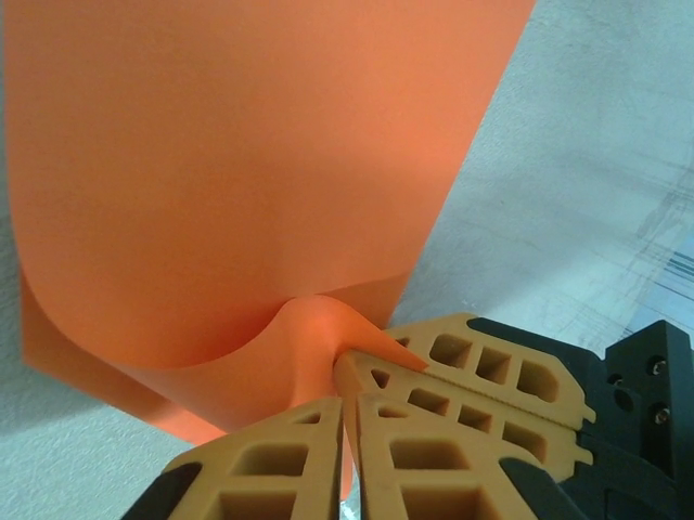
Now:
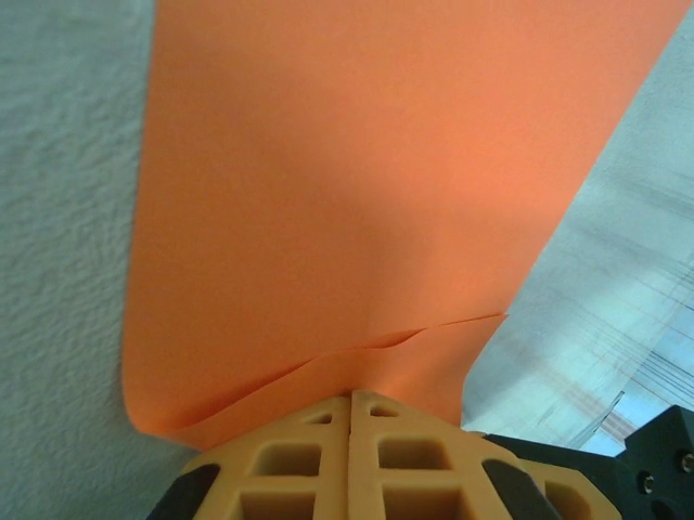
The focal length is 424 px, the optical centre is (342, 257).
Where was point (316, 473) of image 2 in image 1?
on the gripper
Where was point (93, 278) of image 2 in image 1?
out of view
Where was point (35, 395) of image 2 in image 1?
out of view
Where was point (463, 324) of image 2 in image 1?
[362, 288]
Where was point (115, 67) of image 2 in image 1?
out of view
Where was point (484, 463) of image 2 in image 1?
on the gripper
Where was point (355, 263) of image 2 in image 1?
[222, 227]
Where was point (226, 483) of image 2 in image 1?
on the gripper
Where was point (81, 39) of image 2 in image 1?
out of view
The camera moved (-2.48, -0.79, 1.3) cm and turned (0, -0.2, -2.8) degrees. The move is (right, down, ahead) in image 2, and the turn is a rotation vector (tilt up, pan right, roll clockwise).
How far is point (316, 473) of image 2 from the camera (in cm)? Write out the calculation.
Same point in image 1: it moves with the camera, so can't triangulate
Estimated depth ≈ 7.1 cm
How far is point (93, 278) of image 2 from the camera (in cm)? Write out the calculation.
Same point in image 1: out of view, so can't triangulate
Estimated depth ≈ 4.5 cm
